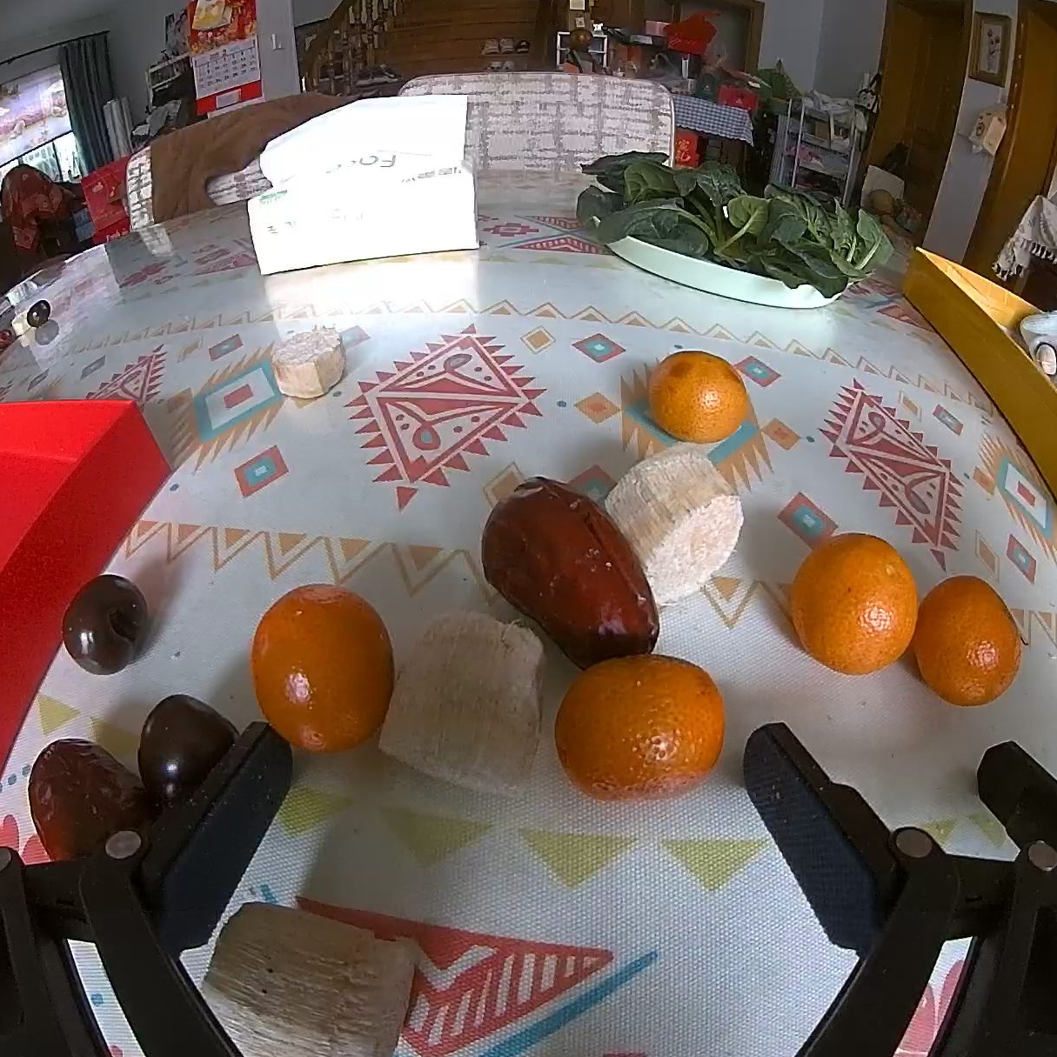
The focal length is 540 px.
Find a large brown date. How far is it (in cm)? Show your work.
Pixel: (557, 556)
Edge pixels: (534, 619), (618, 530)
Size in the image = sqrt((618 - 534)^2 + (619 - 530)^2) = 122 px
True size: about 2.6 cm
Distance = focal length * true size / size in the image = 540 * 2.6 / 122 = 11.5 cm
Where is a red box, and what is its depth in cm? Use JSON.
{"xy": [687, 143], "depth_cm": 137.4}
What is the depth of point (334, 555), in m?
0.142
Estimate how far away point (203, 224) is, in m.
0.403
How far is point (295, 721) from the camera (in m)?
0.088
